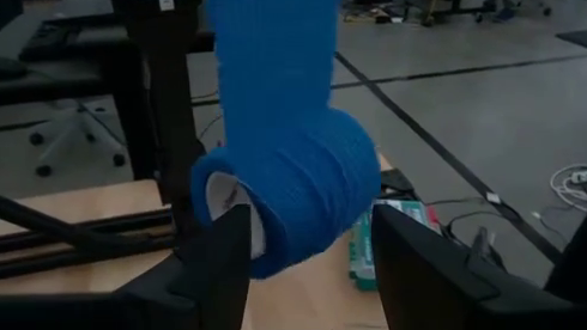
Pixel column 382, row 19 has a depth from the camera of 14.0 ft.
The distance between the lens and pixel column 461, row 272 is 0.2 ft.
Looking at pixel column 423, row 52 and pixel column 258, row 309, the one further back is pixel column 423, row 52.
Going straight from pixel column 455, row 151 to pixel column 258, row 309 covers 6.6 ft.
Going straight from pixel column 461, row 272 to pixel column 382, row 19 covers 15.0 ft.
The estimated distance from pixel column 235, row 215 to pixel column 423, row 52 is 12.2 ft.
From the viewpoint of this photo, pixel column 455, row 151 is 7.4 ft away.
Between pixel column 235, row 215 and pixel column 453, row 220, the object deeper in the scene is pixel column 453, row 220.
